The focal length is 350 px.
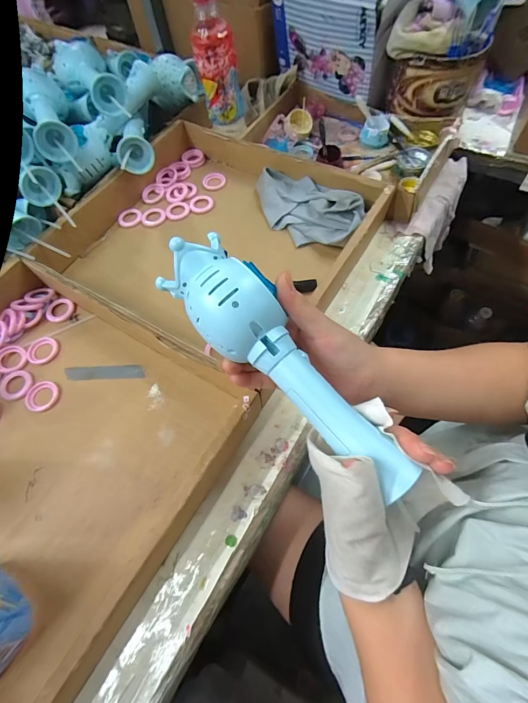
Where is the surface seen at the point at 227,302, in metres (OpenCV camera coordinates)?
(-0.024, -0.033, 0.232)

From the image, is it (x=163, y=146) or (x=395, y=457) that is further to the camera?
(x=163, y=146)

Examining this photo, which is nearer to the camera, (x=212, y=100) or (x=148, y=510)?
(x=148, y=510)

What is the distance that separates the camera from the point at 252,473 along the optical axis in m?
0.356

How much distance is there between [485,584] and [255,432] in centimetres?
22.5

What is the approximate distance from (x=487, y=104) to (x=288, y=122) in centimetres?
34.9

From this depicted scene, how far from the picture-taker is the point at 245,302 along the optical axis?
0.234 metres

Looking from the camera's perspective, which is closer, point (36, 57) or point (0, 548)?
point (0, 548)

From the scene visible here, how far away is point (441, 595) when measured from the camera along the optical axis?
0.239m

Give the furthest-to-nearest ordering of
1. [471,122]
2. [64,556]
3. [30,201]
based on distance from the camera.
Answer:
[471,122] > [30,201] > [64,556]

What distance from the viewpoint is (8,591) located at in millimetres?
298

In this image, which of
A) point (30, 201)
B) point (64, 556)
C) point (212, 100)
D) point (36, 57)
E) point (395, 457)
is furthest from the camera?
point (36, 57)

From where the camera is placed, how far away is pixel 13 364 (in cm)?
42.7

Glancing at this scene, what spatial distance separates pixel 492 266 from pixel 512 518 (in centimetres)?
72.6

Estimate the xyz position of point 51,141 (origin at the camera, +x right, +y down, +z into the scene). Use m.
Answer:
(-0.285, -0.282, 0.464)

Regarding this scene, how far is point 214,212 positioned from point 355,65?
313mm

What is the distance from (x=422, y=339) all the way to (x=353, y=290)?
0.588 m

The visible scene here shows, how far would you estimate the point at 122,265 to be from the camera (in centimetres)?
51.5

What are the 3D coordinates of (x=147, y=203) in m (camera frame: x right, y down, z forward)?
(-0.187, -0.238, 0.555)

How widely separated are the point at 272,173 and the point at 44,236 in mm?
342

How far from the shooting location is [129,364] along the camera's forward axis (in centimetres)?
42.3

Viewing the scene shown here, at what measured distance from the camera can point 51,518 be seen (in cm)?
34.6

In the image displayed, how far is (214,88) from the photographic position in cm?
52.5
